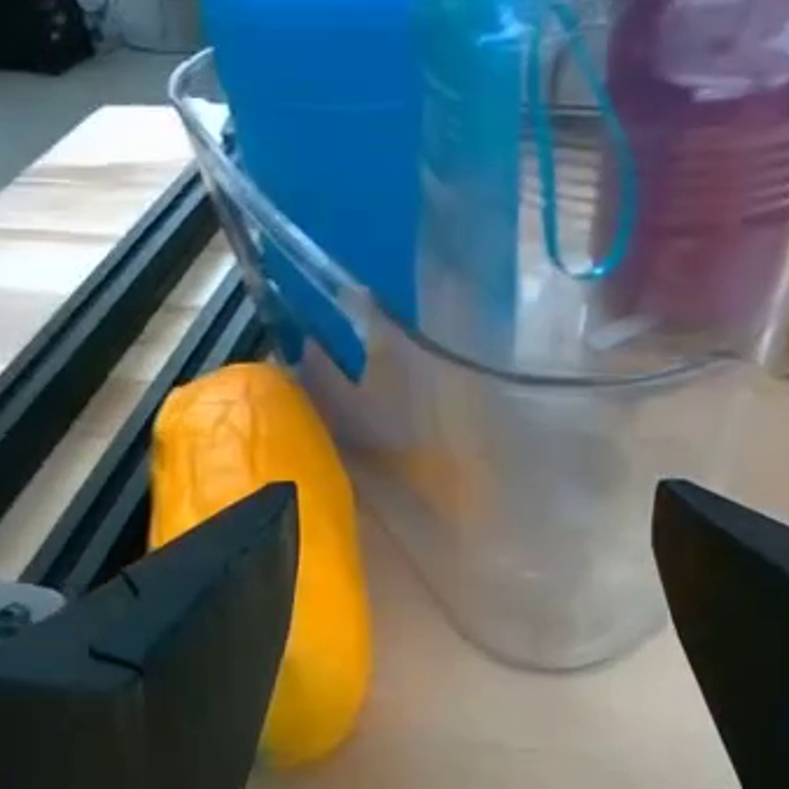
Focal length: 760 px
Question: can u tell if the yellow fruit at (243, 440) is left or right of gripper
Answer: Left

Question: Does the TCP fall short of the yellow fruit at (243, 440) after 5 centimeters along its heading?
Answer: Yes

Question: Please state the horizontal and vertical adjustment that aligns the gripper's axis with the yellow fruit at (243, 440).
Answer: 5.0 centimeters to the left, 2.0 centimeters down

